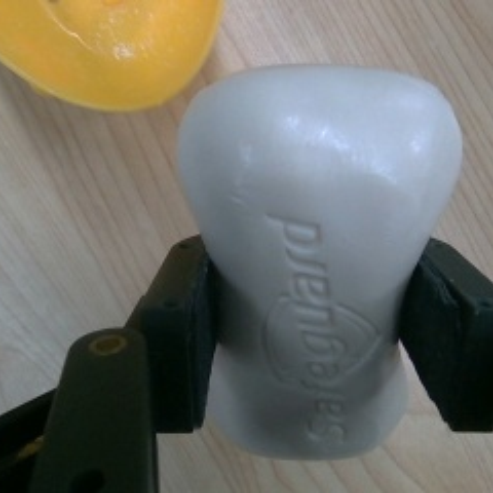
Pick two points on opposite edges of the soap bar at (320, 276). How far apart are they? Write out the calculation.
Real span ≈ 7.8 cm
Opposite edges: (320, 66), (320, 457)
Span in pixels = 457 - 66 = 391 px
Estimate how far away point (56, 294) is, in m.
0.160
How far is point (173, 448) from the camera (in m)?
0.165
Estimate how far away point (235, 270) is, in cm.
8.4
